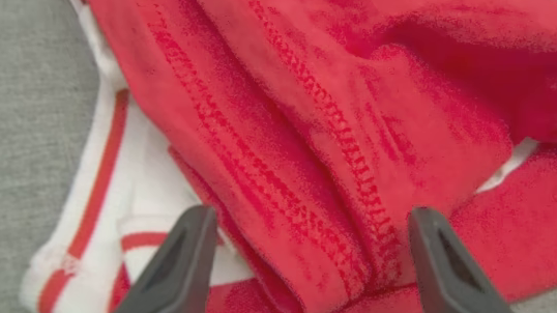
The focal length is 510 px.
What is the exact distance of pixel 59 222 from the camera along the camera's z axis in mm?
126

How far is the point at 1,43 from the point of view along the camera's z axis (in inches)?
6.49

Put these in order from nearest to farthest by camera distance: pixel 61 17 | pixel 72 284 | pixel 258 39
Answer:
pixel 72 284
pixel 258 39
pixel 61 17

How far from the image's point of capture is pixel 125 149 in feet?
0.43

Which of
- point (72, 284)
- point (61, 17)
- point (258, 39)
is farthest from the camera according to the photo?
point (61, 17)

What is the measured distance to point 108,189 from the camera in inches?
4.90

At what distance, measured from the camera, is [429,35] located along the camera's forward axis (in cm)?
13.6

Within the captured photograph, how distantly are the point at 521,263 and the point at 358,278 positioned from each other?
0.185ft

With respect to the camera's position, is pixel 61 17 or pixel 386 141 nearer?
pixel 386 141

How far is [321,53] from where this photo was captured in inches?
5.02

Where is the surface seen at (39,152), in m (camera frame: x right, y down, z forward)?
(-0.062, -0.001, 0.138)

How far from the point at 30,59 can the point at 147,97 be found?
0.06 m

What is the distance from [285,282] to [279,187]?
0.02 meters

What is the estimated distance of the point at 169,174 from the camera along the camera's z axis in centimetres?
12.5

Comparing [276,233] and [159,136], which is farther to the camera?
[159,136]

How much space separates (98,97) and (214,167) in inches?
2.31

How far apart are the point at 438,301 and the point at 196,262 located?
42mm

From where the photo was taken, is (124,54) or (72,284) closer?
(72,284)

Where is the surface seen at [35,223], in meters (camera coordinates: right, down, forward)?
(-0.058, 0.016, 0.125)

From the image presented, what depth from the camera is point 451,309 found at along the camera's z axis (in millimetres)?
77

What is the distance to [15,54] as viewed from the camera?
16.3cm

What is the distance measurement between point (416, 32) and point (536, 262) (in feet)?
0.24

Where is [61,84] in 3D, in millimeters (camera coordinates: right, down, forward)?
(-64, -21, 157)
